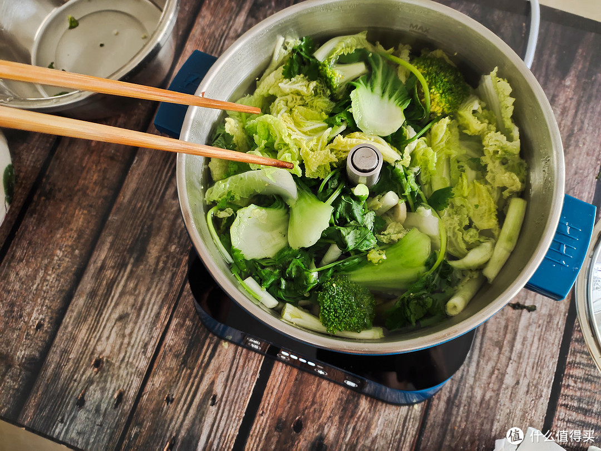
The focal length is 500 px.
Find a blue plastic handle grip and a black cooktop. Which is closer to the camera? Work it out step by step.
Blue plastic handle grip: pixel (565, 250), depth ~ 36.8 cm
Black cooktop: pixel (330, 363), depth ~ 41.9 cm
Depths: 36.8 < 41.9
Answer: blue plastic handle grip
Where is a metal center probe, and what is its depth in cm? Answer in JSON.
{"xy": [364, 165], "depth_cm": 38.0}
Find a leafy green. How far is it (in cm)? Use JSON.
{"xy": [254, 186], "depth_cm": 40.2}
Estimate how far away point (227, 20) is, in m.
0.555
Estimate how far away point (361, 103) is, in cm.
41.3
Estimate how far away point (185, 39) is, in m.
0.556
